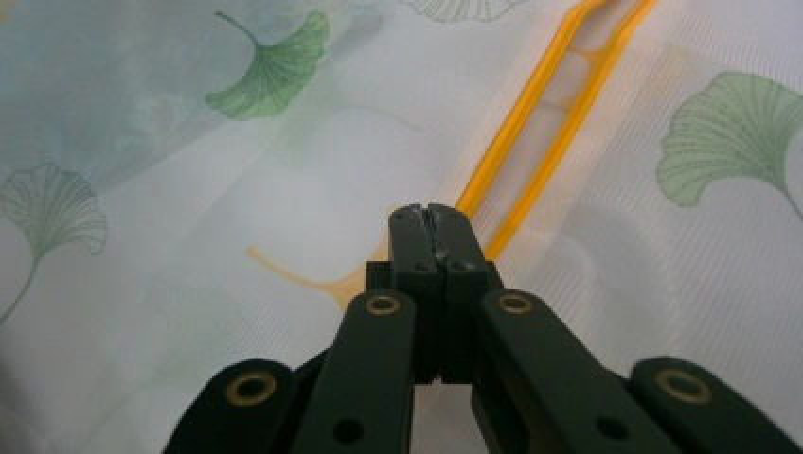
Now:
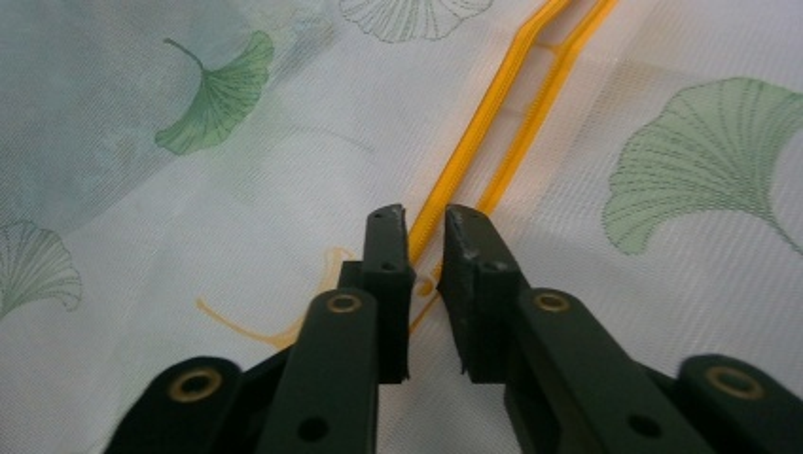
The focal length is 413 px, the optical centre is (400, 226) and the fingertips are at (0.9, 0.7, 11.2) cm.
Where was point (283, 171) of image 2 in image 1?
[335, 142]
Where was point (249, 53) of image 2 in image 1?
[305, 30]
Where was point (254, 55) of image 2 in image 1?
[311, 32]
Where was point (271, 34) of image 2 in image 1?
[326, 13]
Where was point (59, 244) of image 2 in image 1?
[84, 188]
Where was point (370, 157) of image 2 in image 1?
[418, 136]
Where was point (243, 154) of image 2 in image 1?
[298, 123]
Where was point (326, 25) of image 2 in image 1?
[380, 6]
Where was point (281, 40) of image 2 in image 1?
[336, 18]
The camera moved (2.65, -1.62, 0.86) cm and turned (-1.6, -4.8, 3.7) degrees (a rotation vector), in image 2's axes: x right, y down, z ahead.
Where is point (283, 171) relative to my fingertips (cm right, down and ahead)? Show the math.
Match in image 1: (335, 142)
Lens distortion: small
Corrected for the turn = (335, 142) rotated by (1.6, 4.8, -3.7) degrees = (364, 134)
Parallax in x = 364 - 283 = 81 px
Pixels from centre = 364 - 400 = -36 px
Depth = (focal length * move right - pixels from centre * move ahead) / parallax = (413 * 2.65 - (-36) * 0.86) / 81 = (1094.45 - (-30.96)) / 81 = 1125.41 / 81 = 13.9 cm
Right of the camera = (x - centre x) * depth / focal length = (283 - 400) * 13.9 / 413 = -3.9 cm
Down from the camera = (y - centre y) * depth / focal length = (171 - 226) * 13.9 / 413 = -1.9 cm
Offset = (right, down, depth) - fingertips = (-3.9, -1.9, 13.9) - (0.9, 0.7, 11.2) = (-4.8, -2.6, 2.7) cm
Between the fingers? no
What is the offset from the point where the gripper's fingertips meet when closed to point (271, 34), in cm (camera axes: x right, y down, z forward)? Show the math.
Match in image 1: (326, 13)
Lens distortion: small
Corrected for the turn = (326, 13) rotated by (1.6, 4.8, -3.7) degrees = (347, 5)
Parallax in x = 347 - 271 = 76 px
Pixels from centre = 347 - 400 = -53 px
Depth = (focal length * move right - pixels from centre * move ahead) / parallax = (413 * 2.65 - (-53) * 0.86) / 76 = (1094.45 - (-45.58)) / 76 = 1140.03 / 76 = 15.0 cm
Right of the camera = (x - centre x) * depth / focal length = (271 - 400) * 15.0 / 413 = -4.7 cm
Down from the camera = (y - centre y) * depth / focal length = (34 - 226) * 15.0 / 413 = -7.0 cm
Offset = (right, down, depth) - fingertips = (-4.7, -7.0, 15.0) - (0.9, 0.7, 11.2) = (-5.6, -7.7, 3.8) cm
Between the fingers? no
